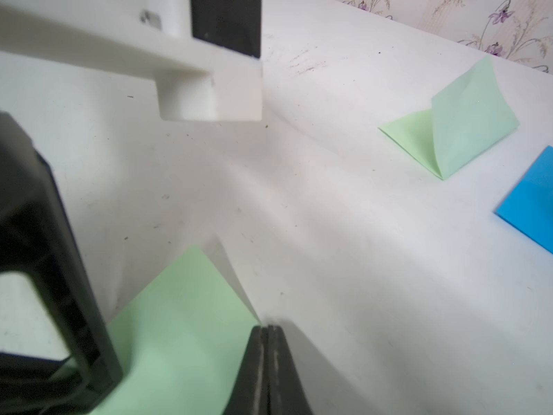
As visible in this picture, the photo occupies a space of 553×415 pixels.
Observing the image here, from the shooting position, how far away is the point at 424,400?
3.57 inches

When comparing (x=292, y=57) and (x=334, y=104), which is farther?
(x=292, y=57)

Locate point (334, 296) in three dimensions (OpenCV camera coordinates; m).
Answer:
(0.026, 0.038, 0.109)

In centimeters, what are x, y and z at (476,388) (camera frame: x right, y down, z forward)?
(7.7, 6.5, 9.5)

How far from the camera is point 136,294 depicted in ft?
0.328

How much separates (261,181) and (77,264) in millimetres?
103

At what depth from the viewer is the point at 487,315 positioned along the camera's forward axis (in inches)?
4.43

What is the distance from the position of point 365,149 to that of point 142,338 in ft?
0.561

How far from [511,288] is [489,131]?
14.0cm

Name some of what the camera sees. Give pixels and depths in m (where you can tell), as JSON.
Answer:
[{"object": "folded blue paper", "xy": [552, 204]}, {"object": "folded green paper", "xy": [460, 118], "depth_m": 0.184}]

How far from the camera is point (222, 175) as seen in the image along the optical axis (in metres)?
0.146

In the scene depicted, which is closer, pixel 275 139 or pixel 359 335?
pixel 359 335

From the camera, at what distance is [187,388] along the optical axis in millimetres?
85

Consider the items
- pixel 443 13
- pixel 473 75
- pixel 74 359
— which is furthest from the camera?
pixel 443 13

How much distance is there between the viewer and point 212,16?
6.9 cm

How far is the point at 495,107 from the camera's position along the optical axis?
20.8cm

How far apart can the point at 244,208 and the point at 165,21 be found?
8.7 centimetres

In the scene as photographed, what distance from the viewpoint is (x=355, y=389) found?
0.090 meters
